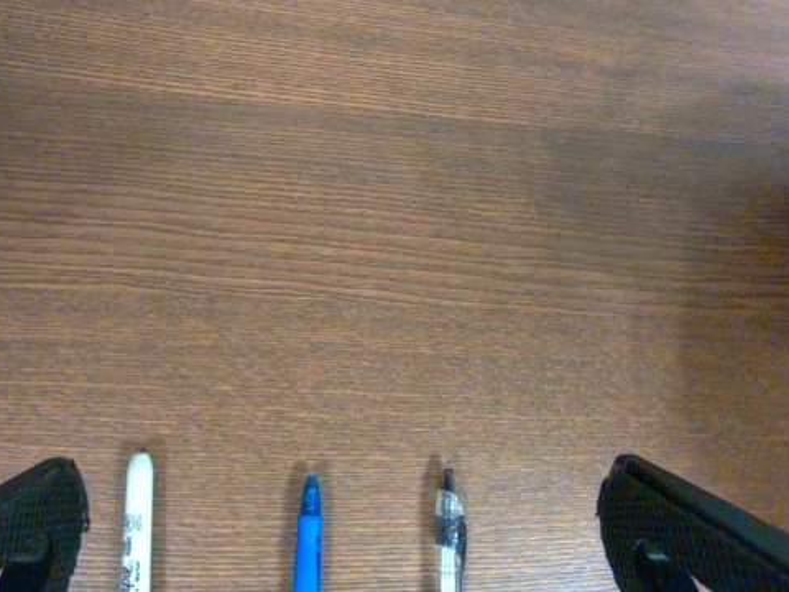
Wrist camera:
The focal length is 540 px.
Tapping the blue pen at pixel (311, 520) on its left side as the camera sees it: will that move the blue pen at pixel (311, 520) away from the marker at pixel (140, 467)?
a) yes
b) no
a
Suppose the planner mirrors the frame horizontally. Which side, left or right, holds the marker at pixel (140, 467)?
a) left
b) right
b
